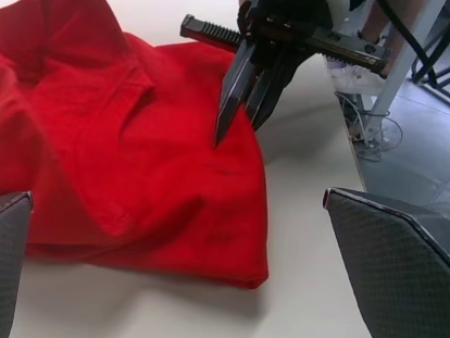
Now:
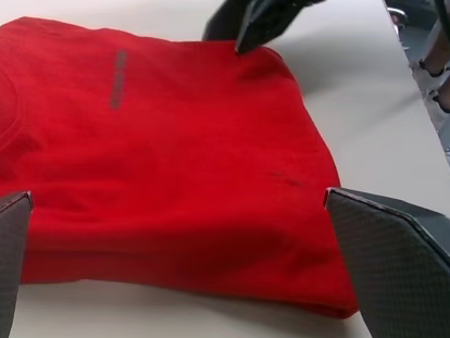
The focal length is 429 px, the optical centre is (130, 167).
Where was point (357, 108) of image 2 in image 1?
hidden
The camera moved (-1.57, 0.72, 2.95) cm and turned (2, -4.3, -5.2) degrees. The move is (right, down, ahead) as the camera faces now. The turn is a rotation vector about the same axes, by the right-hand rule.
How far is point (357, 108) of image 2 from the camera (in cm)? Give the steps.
Same point in image 1: hidden, so can't triangulate
Depth by eye ≈ 27.2 cm
